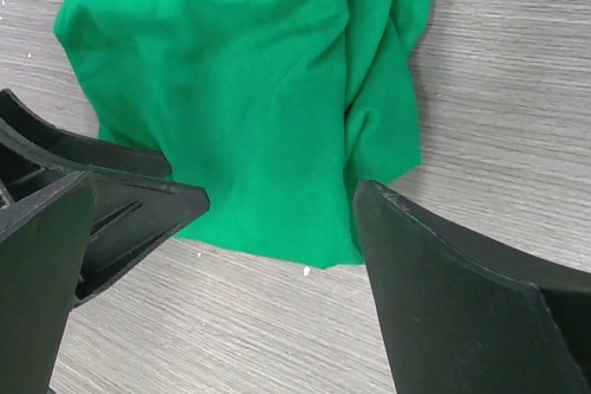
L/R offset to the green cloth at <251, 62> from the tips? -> right by 1.4 centimetres
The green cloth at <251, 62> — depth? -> 27.2 centimetres
